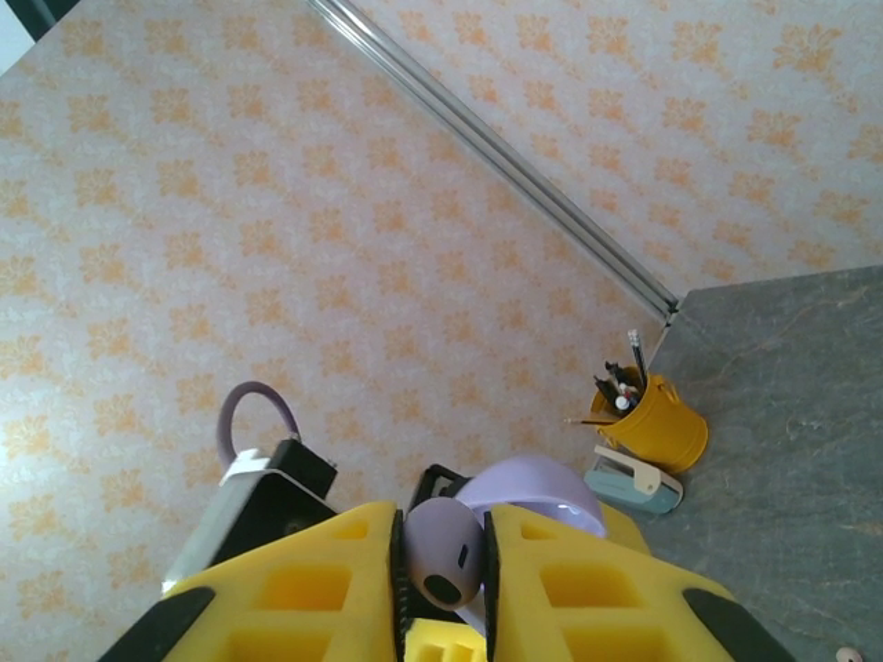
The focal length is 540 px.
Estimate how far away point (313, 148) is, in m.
0.771
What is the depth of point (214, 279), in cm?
71.6
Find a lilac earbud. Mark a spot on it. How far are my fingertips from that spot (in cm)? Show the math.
Where the fingertips would meet: pixel (449, 529), depth ≈ 9.3 cm
Lilac earbud: pixel (443, 531), depth ≈ 8.6 cm
Ahead = object depth − fingertip depth = 8.6 − 9.3 = -0.7 cm
Right of the fingertips ≈ -0.1 cm
Down from the fingertips ≈ -0.2 cm
Total distance = √(ahead² + right² + down²) = √((-0.7)² + (-0.1)² + (-0.2)²) = 0.7 cm
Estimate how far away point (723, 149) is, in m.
0.617
